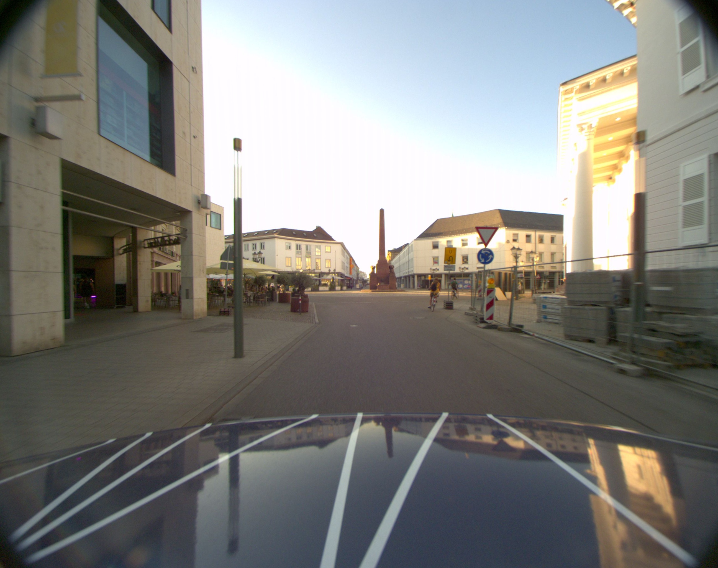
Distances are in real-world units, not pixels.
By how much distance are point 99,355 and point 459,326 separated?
32.1 ft

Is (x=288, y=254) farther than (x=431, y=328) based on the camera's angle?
Yes

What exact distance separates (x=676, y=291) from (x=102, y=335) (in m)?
13.7

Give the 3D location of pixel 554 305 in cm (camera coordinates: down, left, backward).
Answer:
(63, -648, -841)

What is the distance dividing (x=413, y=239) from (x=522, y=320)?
51.3 meters

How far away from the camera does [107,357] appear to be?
5.47 m

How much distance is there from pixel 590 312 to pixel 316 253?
54311 millimetres

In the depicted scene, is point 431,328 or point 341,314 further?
point 341,314

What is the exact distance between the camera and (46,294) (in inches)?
214

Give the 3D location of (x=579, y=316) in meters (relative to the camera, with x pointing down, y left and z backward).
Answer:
(0.71, -5.33, -6.13)

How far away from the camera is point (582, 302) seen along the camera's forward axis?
606 centimetres

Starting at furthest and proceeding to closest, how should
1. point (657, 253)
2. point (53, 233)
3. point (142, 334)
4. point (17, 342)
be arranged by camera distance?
point (657, 253), point (142, 334), point (53, 233), point (17, 342)

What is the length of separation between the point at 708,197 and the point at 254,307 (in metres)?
20.1

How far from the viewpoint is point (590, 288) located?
235 inches

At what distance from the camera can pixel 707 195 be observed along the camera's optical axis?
7715 millimetres

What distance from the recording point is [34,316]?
5.23 metres

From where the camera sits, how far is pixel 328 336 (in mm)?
7986

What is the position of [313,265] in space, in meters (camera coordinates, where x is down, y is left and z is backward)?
(-4.86, 10.69, -57.18)

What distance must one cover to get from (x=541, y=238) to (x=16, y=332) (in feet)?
206

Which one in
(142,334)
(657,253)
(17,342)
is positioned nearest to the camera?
(17,342)

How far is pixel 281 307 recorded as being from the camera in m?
17.2

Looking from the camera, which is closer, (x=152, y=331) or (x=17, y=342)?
(x=17, y=342)

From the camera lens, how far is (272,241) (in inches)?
2047
